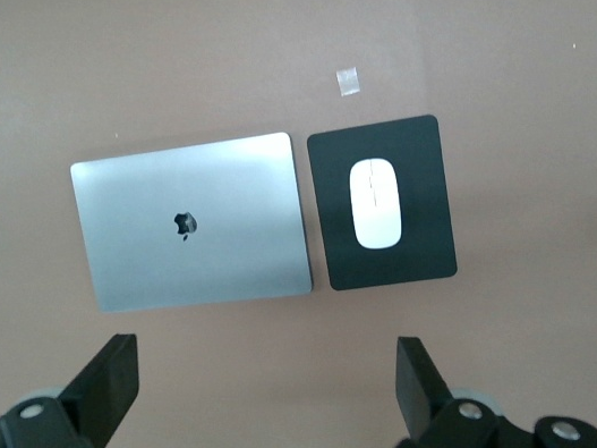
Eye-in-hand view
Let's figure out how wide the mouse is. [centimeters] 6.1
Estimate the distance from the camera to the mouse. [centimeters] 56.0
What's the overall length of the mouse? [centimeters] 11.6
